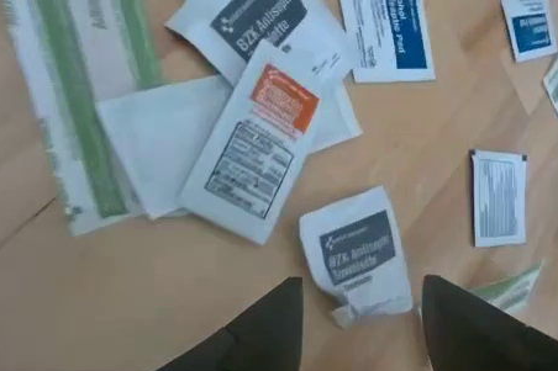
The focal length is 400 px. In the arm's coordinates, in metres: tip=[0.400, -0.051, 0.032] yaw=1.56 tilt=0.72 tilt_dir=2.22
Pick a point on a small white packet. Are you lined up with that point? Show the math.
Small white packet: pixel (357, 261)
Where the gripper would land, going straight down: (292, 280)
Gap right in the picture ≈ 0.026 m
Gap up in the picture ≈ 0.006 m
Picture right, in the arm's axes = (cos(yaw), sin(yaw)) = (cos(1.56), sin(1.56)) = (0.011, 1.000)
Picture up, in the arm's axes = (-sin(yaw), cos(yaw)) = (-1.000, 0.011)
Move = gap right · picture right + gap up · picture up = 0.026 · (0.011, 1.000) + 0.006 · (-1.000, 0.011) = (-0.006, 0.026) m
Target = tip + move = (0.400, -0.051) + (-0.006, 0.026) = (0.394, -0.025) m
Length of the move = √((-0.006)² + 0.026²) = 0.027 m
Lined up (within 0.02 m)? 0.027 ≥ 0.02, so no
